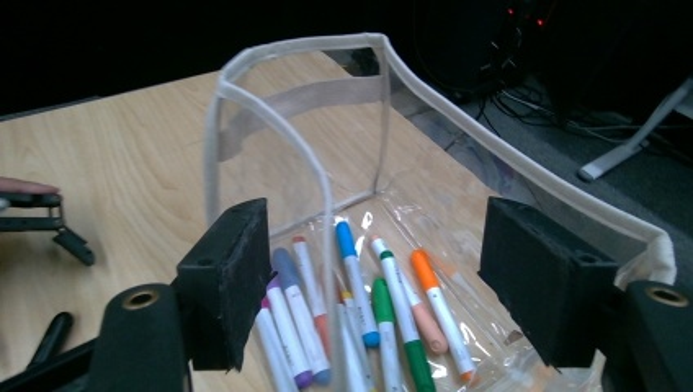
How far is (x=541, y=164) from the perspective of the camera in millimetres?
1527

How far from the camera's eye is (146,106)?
0.51 m

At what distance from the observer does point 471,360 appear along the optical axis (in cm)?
30.8

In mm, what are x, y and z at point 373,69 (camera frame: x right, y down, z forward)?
(25, -112, 309)

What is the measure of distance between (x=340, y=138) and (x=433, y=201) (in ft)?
0.52

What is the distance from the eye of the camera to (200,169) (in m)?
0.44

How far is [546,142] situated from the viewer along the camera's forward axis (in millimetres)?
1624

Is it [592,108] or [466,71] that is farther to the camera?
[592,108]

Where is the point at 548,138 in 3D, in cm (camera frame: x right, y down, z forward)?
(94.9, -27.8, 164.9)

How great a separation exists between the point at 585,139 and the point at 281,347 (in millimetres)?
1863

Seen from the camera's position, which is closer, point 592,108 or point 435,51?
point 435,51

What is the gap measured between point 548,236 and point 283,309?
0.910 feet

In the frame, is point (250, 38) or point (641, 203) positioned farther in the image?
point (641, 203)

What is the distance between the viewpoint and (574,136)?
1.68 m

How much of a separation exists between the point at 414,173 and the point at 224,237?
40.9 cm

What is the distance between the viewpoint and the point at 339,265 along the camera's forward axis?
0.37 meters

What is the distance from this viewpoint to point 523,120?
1.73m

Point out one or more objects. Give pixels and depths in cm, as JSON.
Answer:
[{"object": "markers", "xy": [352, 262], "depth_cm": 35.9}]
